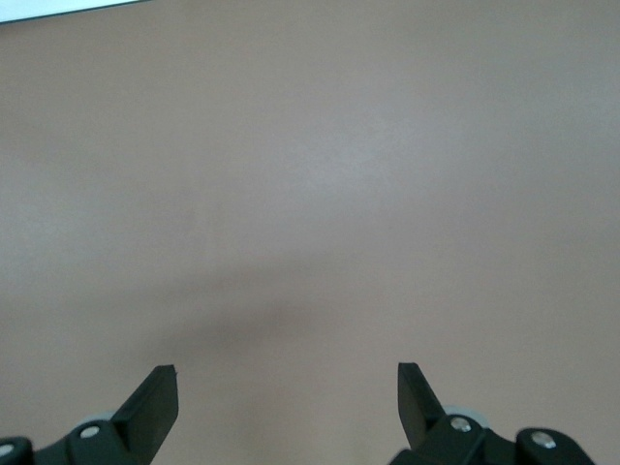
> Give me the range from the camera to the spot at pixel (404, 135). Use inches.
About 24.5 inches.
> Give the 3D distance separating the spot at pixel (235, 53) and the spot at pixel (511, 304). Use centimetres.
About 63.1 centimetres.
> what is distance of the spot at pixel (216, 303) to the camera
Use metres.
About 0.644 metres.
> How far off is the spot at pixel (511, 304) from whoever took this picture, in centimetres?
About 65.0 centimetres.
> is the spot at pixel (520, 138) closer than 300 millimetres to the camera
No.
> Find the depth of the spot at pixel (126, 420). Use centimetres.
About 11.4 centimetres.
